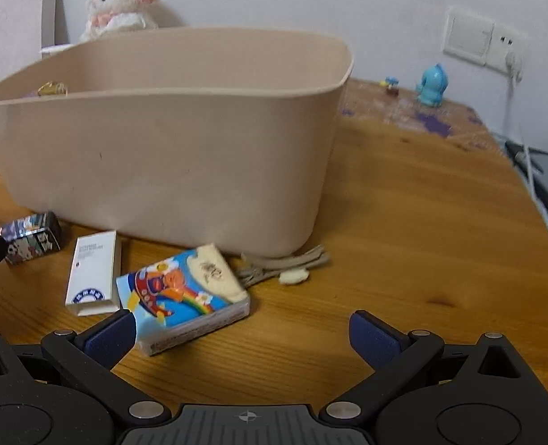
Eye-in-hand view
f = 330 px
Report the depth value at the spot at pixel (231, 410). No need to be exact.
Approximately 6 cm.
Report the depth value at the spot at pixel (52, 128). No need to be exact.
Approximately 16 cm.
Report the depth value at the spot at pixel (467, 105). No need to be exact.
Approximately 53 cm.
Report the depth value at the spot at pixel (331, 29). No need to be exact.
Approximately 51 cm.
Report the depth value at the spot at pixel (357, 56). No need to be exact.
Approximately 53 cm.
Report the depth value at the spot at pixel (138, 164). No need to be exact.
Approximately 17 cm.
